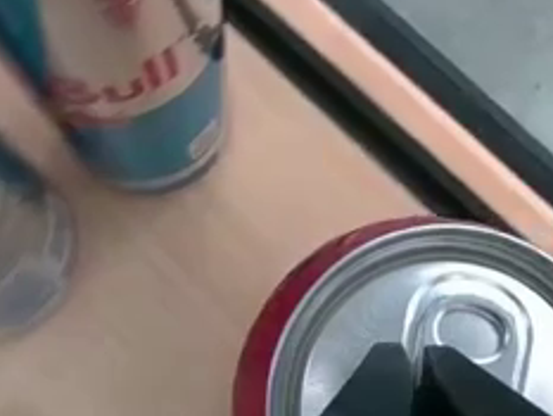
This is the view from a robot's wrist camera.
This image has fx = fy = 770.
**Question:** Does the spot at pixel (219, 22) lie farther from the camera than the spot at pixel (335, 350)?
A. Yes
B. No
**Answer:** A

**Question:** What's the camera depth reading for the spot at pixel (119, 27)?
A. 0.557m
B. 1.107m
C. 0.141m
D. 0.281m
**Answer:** C

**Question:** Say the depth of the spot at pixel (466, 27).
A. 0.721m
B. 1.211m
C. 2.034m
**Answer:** B

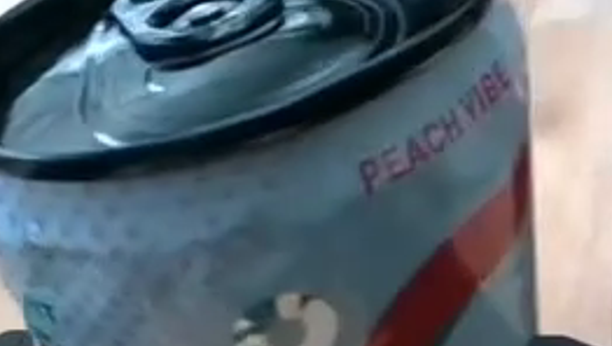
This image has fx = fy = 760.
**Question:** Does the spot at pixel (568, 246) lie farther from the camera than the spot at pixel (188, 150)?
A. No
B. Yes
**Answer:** B

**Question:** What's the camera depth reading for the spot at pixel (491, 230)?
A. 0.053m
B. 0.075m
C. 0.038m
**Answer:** B

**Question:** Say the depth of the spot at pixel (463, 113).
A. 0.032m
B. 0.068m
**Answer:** B

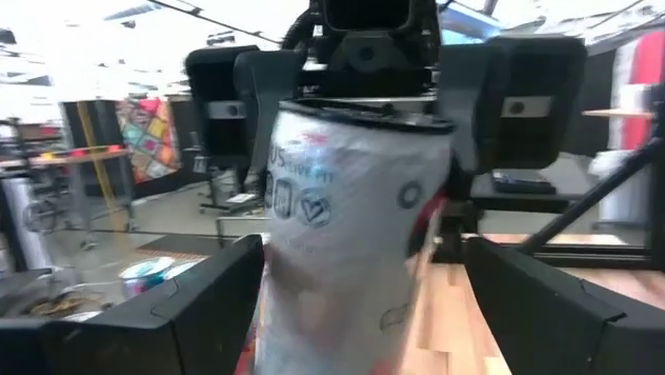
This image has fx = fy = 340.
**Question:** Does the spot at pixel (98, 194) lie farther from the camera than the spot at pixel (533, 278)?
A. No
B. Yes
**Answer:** B

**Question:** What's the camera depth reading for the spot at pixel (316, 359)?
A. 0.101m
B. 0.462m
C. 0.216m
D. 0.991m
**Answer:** A

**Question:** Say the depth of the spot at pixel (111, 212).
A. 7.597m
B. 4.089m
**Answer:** B

